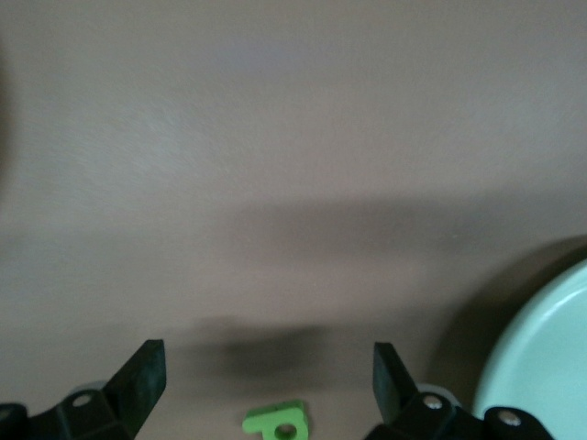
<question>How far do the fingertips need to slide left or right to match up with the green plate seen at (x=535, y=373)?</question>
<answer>Right: 13.3 centimeters</answer>
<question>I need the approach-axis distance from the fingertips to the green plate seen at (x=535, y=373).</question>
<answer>1.2 centimeters</answer>
